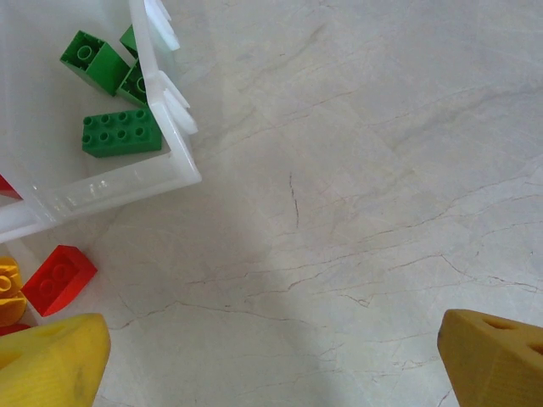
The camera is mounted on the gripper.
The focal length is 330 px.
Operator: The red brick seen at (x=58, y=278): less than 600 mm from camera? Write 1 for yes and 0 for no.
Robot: 1
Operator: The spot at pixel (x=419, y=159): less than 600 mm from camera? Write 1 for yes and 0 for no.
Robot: 1
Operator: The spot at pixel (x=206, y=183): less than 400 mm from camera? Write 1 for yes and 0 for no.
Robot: 1
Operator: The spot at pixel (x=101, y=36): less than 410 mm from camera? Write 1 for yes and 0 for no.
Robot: 1
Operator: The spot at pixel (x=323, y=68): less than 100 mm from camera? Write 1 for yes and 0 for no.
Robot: 0
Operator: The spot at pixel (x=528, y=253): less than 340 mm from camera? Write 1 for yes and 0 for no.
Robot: 1
